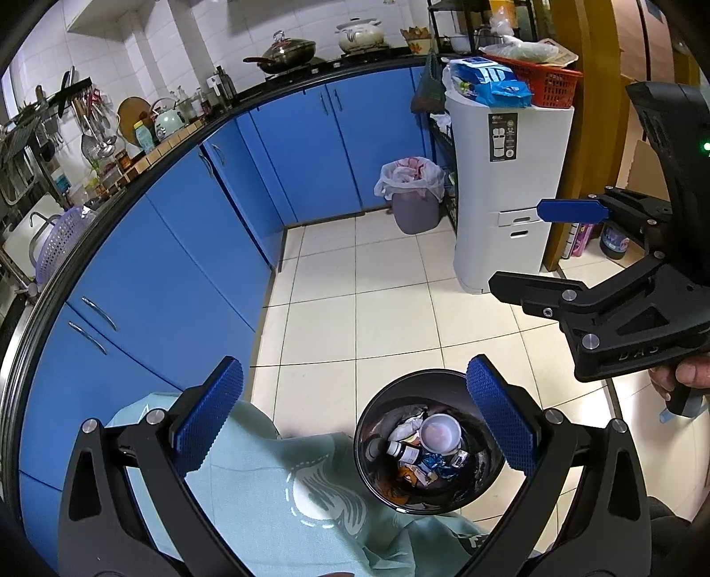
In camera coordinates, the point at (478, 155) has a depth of 589 mm.
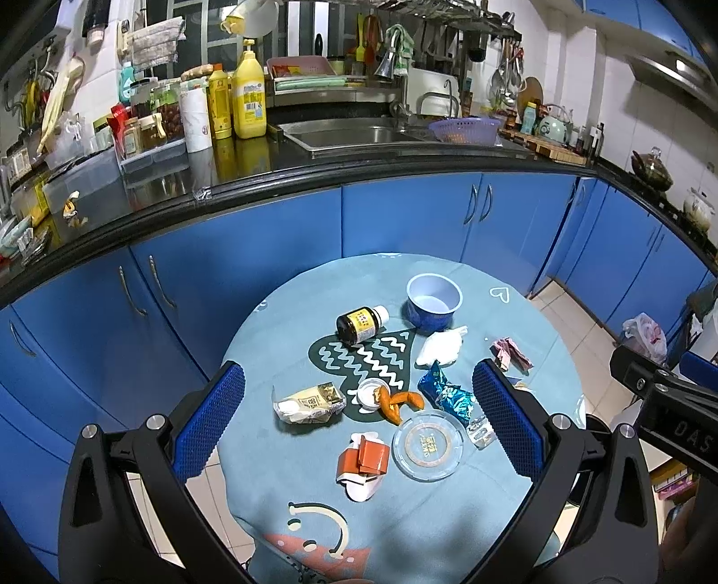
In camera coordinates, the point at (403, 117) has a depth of 813 mm.
